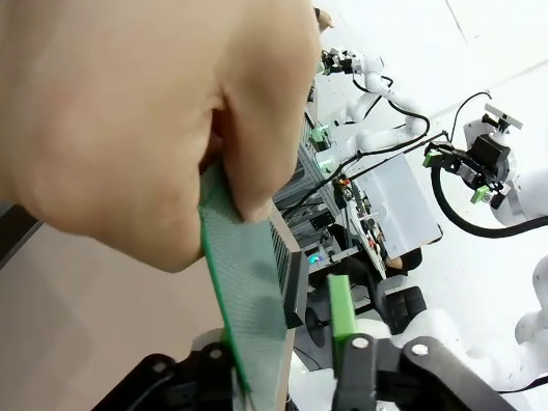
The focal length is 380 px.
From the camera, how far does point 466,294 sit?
145.41 inches

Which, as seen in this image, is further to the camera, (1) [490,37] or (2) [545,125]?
(2) [545,125]

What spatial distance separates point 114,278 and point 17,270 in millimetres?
104

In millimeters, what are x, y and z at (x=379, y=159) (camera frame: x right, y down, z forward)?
(751, -325, 2596)

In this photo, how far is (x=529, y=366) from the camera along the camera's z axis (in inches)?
26.78

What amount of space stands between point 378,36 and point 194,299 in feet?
12.875

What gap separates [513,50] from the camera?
3443mm

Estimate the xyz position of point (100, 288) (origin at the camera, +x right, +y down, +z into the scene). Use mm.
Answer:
(-153, 74, 303)

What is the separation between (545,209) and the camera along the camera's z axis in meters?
0.579

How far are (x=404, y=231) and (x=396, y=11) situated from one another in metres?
2.513

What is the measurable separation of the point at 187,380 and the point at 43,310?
0.208m

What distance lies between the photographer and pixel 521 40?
11.058ft

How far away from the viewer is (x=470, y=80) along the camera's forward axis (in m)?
3.711

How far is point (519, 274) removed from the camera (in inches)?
137.65

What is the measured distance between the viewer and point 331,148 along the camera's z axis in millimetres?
2324

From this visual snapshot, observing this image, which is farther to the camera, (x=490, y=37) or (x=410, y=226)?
(x=490, y=37)

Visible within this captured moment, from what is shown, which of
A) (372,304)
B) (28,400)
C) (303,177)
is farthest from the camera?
(372,304)

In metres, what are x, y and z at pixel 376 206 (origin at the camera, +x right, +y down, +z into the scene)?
(0.695, 0.005, 2.497)

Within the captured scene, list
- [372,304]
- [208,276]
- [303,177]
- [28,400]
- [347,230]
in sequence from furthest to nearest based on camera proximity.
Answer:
[372,304] → [347,230] → [303,177] → [208,276] → [28,400]

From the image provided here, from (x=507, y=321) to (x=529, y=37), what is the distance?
3213mm

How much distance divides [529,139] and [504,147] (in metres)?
4.405

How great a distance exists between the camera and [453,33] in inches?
137.82

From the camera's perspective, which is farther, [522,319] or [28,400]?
[522,319]
